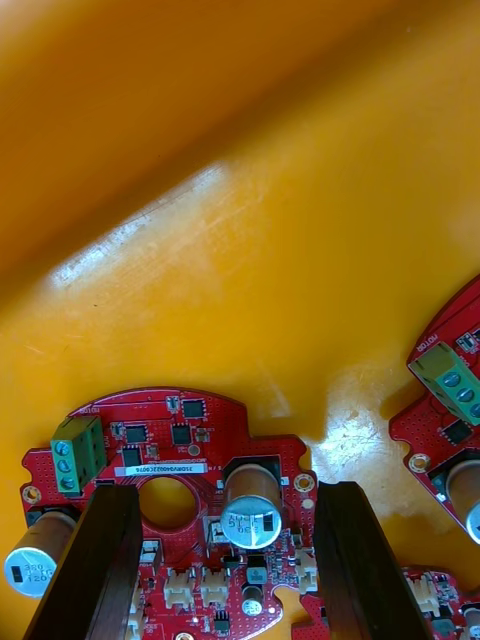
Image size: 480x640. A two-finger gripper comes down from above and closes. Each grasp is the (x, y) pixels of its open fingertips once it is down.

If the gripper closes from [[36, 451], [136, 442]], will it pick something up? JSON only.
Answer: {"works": true}

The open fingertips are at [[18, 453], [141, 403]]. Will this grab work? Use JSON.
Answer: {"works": true}

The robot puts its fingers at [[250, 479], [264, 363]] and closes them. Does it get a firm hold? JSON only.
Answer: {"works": false, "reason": "finger_hits_object"}

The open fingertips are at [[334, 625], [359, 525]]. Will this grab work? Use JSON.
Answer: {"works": false, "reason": "misses"}

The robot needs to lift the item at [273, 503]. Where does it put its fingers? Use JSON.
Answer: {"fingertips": [[184, 486], [317, 496]]}

